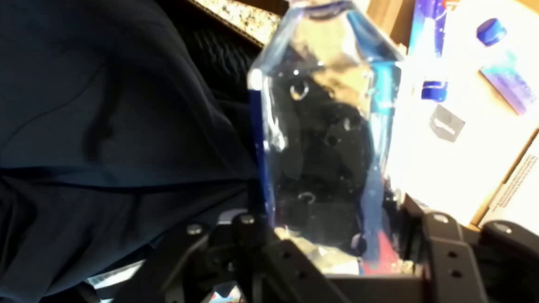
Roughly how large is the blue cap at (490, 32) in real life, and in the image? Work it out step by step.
Actual size ≈ 3.2 cm
Edges: (483, 22), (497, 42)
Size in the image = √((497 − 483)² + (42 − 22)²) = 24 px
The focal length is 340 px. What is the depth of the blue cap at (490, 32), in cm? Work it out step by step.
Distance from the camera = focal length × actual size / size in the image = 340 × 3.2 / 24 = 45.3 cm
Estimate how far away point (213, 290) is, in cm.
11.9
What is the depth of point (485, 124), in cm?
50.4
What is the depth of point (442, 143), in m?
0.496
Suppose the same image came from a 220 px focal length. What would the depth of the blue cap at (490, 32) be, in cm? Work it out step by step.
Distance from the camera = focal length × actual size / size in the image = 220 × 3.2 / 24 = 29.3 cm
